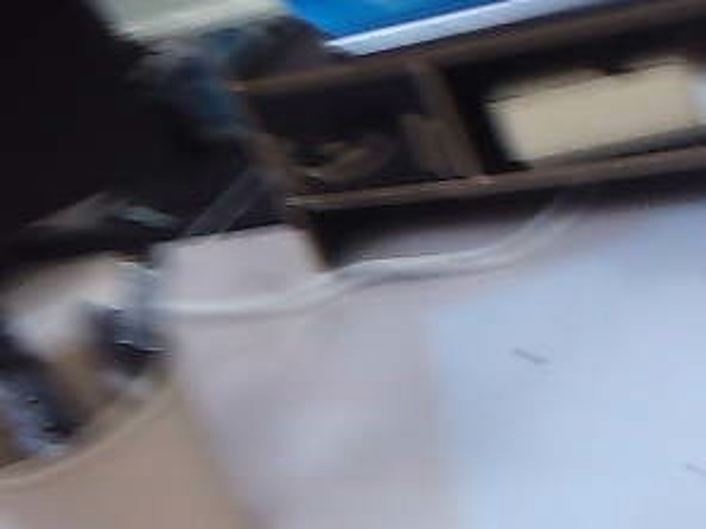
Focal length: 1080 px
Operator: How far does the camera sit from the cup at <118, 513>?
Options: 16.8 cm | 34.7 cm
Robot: 34.7 cm
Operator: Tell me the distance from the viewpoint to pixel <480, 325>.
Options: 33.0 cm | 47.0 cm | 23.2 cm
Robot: 47.0 cm
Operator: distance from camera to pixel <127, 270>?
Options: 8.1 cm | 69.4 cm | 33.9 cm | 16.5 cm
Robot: 69.4 cm
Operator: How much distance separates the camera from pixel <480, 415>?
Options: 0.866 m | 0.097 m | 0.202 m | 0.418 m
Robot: 0.418 m
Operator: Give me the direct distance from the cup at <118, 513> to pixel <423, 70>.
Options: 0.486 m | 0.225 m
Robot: 0.225 m
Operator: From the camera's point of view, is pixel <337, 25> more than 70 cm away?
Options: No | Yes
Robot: No
